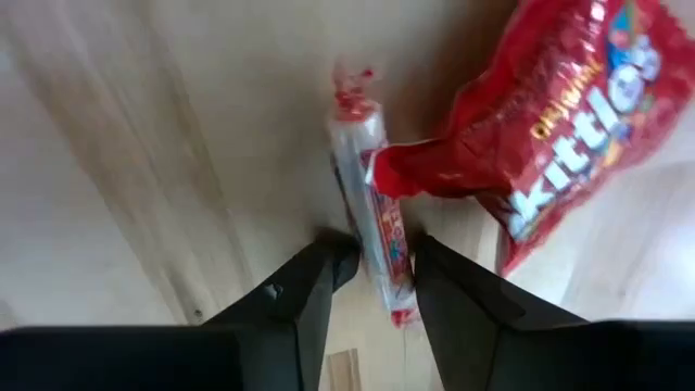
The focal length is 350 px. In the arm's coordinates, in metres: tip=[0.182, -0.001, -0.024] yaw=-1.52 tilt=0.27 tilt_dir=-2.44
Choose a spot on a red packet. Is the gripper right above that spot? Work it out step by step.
Red packet: pixel (543, 142)
Spot straight below the gripper: (379, 254)
Offset right in the image ≈ 0.025 m
Offset up in the image ≈ 0.046 m
Image right, in the arm's axes = (cos(yaw), sin(yaw)) = (cos(-1.52), sin(-1.52)) = (0.051, -0.999)
Image up, in the arm's axes = (-sin(yaw), cos(yaw)) = (0.999, 0.051)
Move = offset right × image right + offset up × image up = 0.025 × (0.051, -0.999) + 0.046 × (0.999, 0.051) = (0.047, -0.023) m
Goal = tip + move = (0.182, -0.001) + (0.047, -0.023) = (0.229, -0.024) m
Distance to move = √(0.047² + (-0.023)²) = 0.052 m
Lined up (within 0.02 m)? 0.052 ≥ 0.02, so no
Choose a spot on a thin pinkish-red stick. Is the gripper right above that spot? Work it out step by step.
Thin pinkish-red stick: pixel (375, 218)
Spot straight below the gripper: (379, 254)
Offset right in the image ≈ -0.005 m
Offset up in the image ≈ 0.024 m
Image right, in the arm's axes = (cos(yaw), sin(yaw)) = (cos(-1.52), sin(-1.52)) = (0.051, -0.999)
Image up, in the arm's axes = (-sin(yaw), cos(yaw)) = (0.999, 0.051)
Move = offset right × image right + offset up × image up = -0.005 × (0.051, -0.999) + 0.024 × (0.999, 0.051) = (0.024, 0.006) m
Goal = tip + move = (0.182, -0.001) + (0.024, 0.006) = (0.206, 0.005) m
Distance to move = √(0.024² + 0.006²) = 0.025 m
Lined up (within 0.02 m)? 0.025 ≥ 0.02, so no
